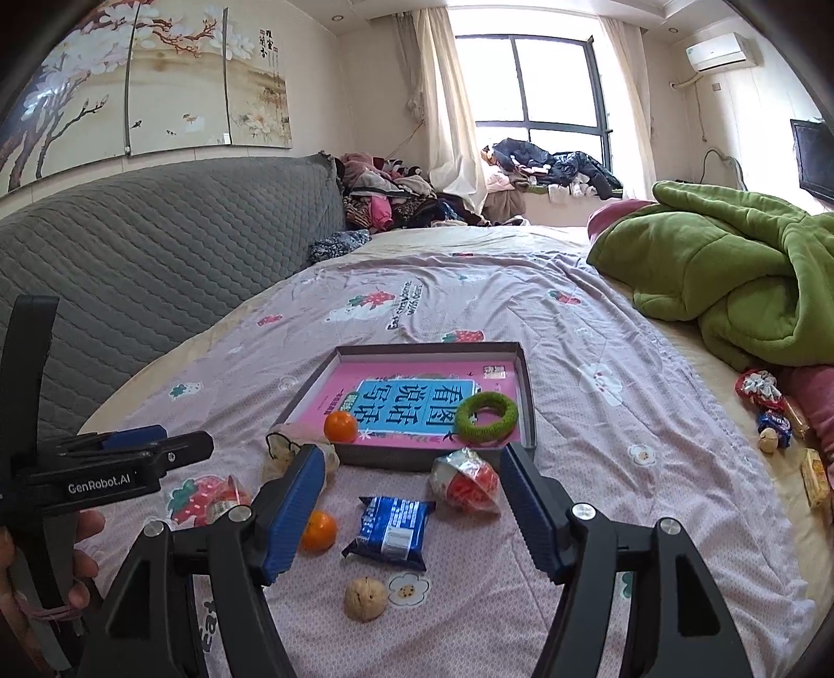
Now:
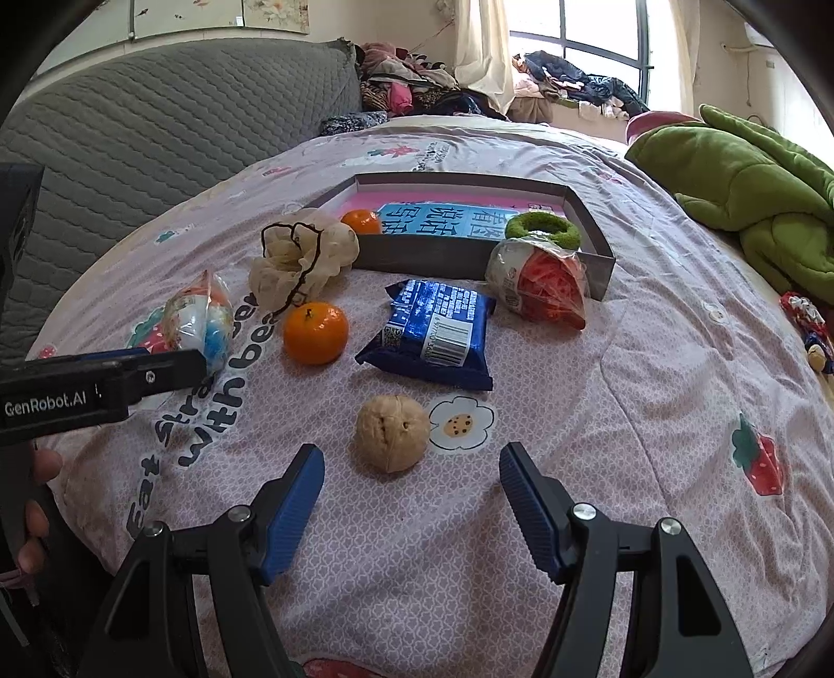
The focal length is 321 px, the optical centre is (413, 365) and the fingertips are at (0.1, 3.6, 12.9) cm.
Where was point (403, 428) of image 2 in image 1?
[369, 599]
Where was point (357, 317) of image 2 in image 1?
[342, 514]
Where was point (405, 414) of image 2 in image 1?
[371, 591]
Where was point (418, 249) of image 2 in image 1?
[383, 455]
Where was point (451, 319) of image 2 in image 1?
[399, 528]
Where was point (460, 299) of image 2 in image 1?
[406, 510]
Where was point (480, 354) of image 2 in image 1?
[418, 551]
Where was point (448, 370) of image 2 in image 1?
[398, 561]
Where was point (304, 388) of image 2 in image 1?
[311, 564]
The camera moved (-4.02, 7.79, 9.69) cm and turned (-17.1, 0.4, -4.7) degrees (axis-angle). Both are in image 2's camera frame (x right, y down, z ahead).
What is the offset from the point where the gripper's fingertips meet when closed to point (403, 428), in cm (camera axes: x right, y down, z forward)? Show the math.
Same point in image 1: (369, 599)
Lens distortion: too large to triangulate
Depth by eye ≈ 12.9 cm
Right of the camera = (x - centre x) · depth / focal length = (403 - 413) · 12.9 / 321 = -0.4 cm
Down from the camera = (y - centre y) · depth / focal length = (428 - 365) · 12.9 / 321 = 2.5 cm
Offset = (right, down, depth) - fingertips = (-0.4, 2.5, 12.9) - (0.1, 3.6, 12.9) = (-0.5, -1.1, 0.0) cm
If I closed now, would that point be between the fingertips? maybe
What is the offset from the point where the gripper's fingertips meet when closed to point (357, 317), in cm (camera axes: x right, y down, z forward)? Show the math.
Same point in image 1: (342, 514)
Lens distortion: too large to triangulate
Depth by eye ≈ 20.2 cm
Right of the camera = (x - centre x) · depth / focal length = (357 - 413) · 20.2 / 321 = -3.5 cm
Down from the camera = (y - centre y) · depth / focal length = (317 - 365) · 20.2 / 321 = -3.0 cm
Offset = (right, down, depth) - fingertips = (-3.5, -3.0, 20.2) - (0.1, 3.6, 12.9) = (-3.6, -6.6, 7.3) cm
If I closed now, would that point be between the fingertips? no
